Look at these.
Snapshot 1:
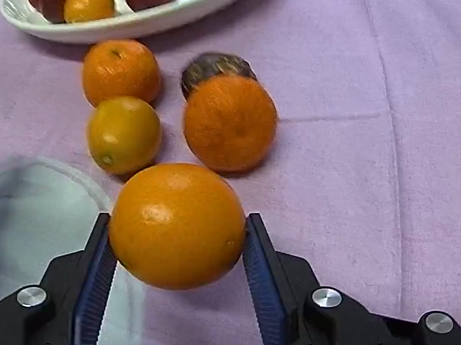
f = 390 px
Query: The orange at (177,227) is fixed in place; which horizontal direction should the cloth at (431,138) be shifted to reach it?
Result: left
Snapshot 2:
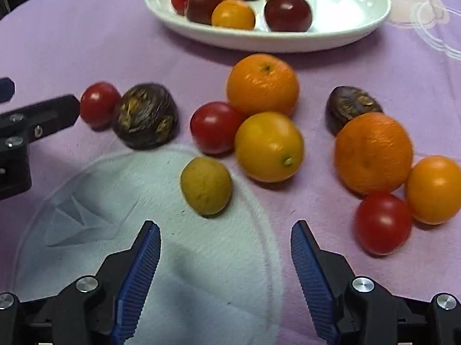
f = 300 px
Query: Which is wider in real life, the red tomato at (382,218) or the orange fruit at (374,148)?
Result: the orange fruit
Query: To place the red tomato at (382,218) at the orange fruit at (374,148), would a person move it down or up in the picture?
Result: up
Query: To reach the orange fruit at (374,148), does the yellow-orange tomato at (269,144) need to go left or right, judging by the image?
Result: right
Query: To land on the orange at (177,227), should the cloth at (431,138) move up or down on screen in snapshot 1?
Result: down
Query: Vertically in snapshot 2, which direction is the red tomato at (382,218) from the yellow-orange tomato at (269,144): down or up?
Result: down
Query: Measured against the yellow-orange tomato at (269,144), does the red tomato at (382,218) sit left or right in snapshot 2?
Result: right
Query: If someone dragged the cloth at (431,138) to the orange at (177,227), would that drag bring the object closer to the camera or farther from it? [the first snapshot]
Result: closer
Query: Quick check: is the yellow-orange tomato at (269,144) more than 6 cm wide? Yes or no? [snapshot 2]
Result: no
